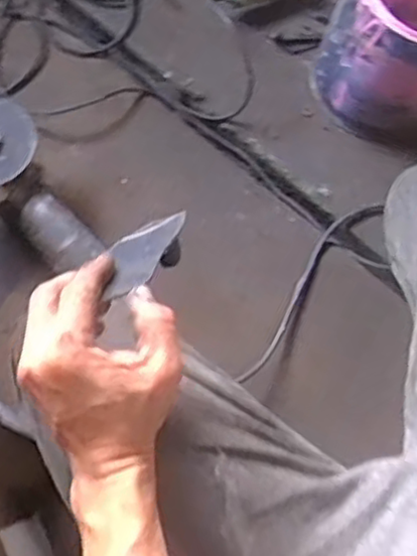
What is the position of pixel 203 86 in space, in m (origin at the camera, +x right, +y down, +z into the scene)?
(-0.005, -0.237, 0.835)

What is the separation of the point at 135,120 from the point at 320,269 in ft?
0.914

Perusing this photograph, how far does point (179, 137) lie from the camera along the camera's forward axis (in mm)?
831

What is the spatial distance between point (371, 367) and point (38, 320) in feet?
1.460

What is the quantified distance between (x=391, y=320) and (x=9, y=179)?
0.430 m

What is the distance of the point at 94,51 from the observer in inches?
32.87

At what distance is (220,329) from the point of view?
0.776 metres

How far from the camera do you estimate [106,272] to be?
1.404 feet

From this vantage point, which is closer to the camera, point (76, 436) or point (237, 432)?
point (76, 436)

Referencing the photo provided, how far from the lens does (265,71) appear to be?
0.841 meters

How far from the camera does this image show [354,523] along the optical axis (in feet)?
1.660

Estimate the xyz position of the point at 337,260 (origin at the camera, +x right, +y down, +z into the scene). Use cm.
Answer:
(14.2, -2.3, 79.5)

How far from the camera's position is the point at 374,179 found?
833 mm

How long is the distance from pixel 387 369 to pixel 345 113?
0.287m

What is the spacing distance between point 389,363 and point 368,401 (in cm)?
4.6

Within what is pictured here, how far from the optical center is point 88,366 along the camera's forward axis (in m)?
0.392

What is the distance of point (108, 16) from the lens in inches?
33.18

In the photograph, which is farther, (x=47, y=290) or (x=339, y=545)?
(x=339, y=545)

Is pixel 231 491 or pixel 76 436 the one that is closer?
pixel 76 436

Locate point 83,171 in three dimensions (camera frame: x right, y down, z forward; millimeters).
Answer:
(-146, -124, 790)

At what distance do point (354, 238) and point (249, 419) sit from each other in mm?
342
